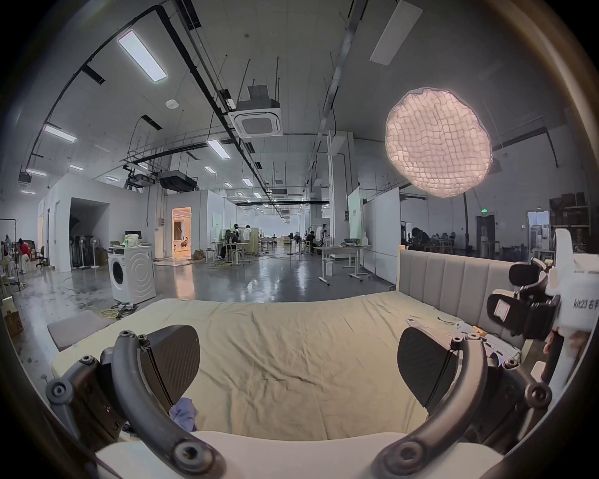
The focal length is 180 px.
Point 254,218 is at a depth of 760 cm.
The nearer to the camera, of point 182,105 and point 212,200, is point 182,105.
Point 418,311 is at a depth of 88 cm.
Point 374,254 is at a depth of 383 cm.
In the depth comparison of point 214,356 and point 315,243, the closer one is point 214,356.
